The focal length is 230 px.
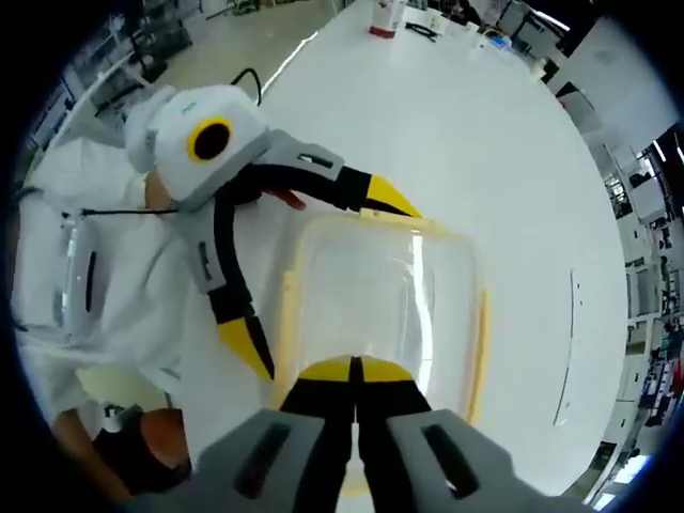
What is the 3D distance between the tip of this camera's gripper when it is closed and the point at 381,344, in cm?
8.1

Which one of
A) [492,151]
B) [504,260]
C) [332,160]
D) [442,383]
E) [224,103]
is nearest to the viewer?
[224,103]

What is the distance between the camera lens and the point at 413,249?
9.08 inches

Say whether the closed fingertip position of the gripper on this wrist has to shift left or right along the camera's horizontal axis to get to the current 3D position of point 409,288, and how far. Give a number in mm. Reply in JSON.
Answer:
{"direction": "right", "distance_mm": 45}

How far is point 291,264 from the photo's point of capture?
0.210 m

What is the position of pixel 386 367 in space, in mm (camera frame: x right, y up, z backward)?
(15, -49, -93)

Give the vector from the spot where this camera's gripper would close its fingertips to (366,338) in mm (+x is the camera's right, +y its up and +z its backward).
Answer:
(0, -19, -75)

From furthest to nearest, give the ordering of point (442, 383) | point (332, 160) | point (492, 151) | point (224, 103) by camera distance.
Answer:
point (492, 151) → point (442, 383) → point (332, 160) → point (224, 103)

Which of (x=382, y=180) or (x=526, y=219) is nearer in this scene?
(x=382, y=180)

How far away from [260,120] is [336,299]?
6.38 inches

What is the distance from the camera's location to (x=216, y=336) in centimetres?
18.2

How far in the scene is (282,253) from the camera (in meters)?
0.212

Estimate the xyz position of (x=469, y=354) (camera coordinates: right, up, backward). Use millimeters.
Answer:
(130, -106, -212)

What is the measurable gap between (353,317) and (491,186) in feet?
0.885

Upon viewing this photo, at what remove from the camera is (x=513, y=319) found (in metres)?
0.230

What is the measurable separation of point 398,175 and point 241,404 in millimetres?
307

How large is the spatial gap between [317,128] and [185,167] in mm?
213

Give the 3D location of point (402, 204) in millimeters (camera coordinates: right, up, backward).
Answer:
(35, 39, -155)

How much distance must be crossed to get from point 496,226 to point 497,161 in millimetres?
133

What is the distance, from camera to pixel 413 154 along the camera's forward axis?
0.266m

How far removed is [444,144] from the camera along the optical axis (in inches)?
11.07

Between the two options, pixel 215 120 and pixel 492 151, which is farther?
pixel 492 151

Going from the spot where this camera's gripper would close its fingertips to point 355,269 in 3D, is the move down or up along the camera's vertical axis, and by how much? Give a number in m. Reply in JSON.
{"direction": "up", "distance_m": 0.046}

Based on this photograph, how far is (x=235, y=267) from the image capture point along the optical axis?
133 mm

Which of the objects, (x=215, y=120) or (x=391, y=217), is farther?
(x=391, y=217)

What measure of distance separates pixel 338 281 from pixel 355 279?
0.017 m

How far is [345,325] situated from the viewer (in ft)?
0.667
